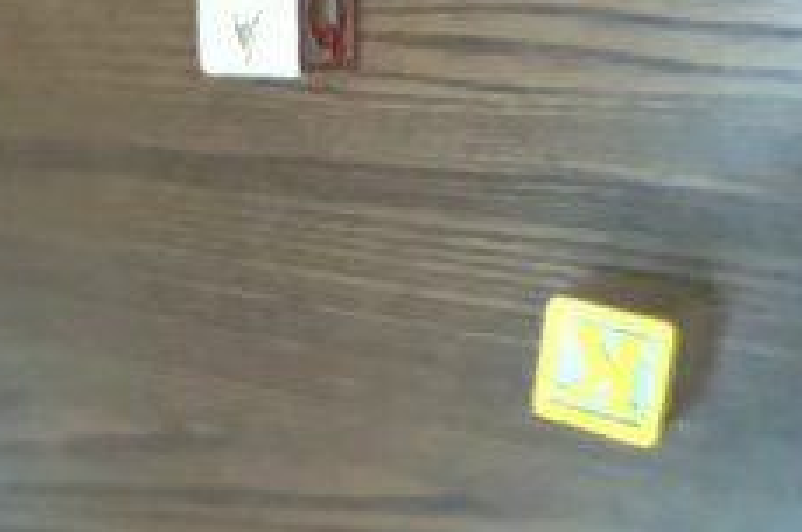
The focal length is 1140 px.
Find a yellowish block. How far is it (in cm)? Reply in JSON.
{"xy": [607, 344], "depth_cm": 25.2}
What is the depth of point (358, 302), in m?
0.32
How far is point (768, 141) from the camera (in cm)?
25.5
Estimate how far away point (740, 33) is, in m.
0.25
